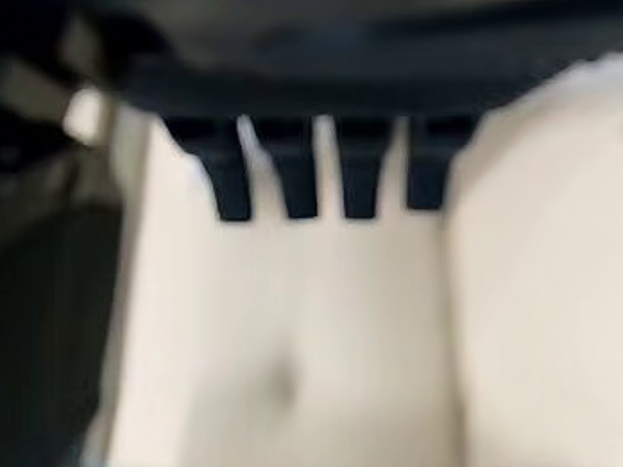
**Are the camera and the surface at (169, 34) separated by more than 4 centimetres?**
Yes

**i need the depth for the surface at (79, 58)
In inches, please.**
That's 2.5 inches.

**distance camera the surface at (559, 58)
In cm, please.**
It's about 6.1 centimetres away.

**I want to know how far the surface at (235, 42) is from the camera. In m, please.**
Somewhere near 0.062 metres.

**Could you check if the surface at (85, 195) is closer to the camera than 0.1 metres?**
Yes

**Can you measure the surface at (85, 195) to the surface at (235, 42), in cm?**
Close to 2.8 centimetres.

